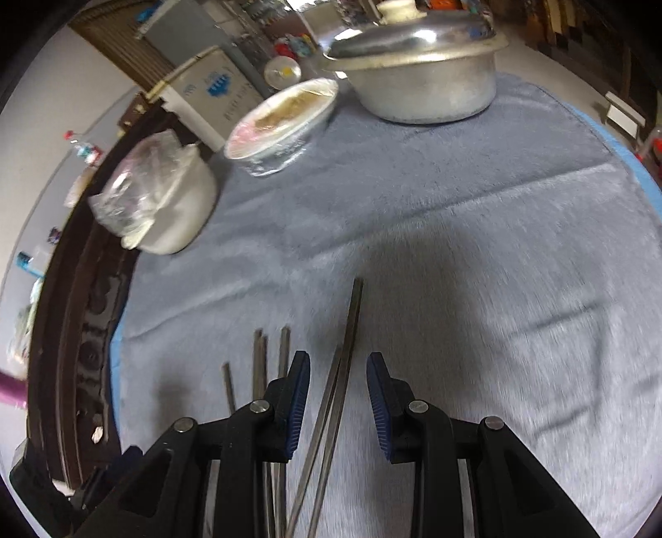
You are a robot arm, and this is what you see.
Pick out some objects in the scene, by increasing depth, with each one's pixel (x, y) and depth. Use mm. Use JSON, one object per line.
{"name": "clear plastic bag", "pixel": [144, 181], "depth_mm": 224}
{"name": "white bowl", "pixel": [186, 209], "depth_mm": 282}
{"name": "plastic-covered bowl", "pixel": [269, 138], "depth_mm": 287}

